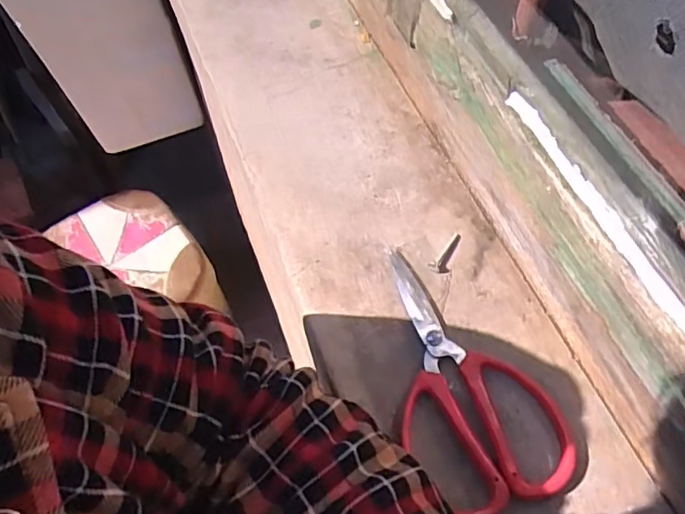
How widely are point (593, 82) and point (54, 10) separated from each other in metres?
0.95

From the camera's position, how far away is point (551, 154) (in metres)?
0.27

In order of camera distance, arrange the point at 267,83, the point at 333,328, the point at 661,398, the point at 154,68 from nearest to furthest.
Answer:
the point at 661,398 < the point at 333,328 < the point at 267,83 < the point at 154,68

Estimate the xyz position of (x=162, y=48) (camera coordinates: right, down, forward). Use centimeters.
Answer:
(-33.6, -38.9, 105.2)

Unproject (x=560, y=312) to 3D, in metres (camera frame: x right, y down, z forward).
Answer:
(0.118, 0.030, 0.305)

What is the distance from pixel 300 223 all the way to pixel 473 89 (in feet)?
0.42

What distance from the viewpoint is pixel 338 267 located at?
1.105ft

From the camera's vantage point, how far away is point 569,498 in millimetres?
269

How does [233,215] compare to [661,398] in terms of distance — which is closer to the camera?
[661,398]

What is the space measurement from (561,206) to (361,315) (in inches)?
4.77

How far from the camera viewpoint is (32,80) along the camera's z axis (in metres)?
1.58

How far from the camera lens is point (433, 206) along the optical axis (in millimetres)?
354

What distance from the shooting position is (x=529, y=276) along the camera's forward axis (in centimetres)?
32.5

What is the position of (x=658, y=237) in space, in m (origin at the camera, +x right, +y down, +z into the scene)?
(0.133, -0.008, 0.238)

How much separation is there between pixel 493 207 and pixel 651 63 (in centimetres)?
10.8

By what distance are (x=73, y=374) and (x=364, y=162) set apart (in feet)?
0.77

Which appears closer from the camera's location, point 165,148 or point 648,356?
point 648,356

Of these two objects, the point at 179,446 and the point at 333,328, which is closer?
the point at 179,446

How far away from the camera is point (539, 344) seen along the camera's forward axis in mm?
305

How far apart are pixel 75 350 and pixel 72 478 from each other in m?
0.04

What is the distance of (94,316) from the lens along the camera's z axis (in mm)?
200

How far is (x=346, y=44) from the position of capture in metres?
0.43

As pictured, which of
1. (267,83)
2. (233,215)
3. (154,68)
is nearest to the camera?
(267,83)
